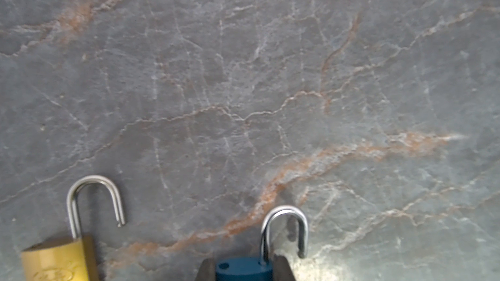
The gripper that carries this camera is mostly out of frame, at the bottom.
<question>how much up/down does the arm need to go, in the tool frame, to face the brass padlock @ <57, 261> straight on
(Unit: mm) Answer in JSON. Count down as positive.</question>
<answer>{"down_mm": -10}</answer>
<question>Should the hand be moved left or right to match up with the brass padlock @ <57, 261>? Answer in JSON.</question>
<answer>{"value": "left"}</answer>
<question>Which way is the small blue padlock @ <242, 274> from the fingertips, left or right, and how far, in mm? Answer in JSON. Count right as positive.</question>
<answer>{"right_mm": 2}</answer>
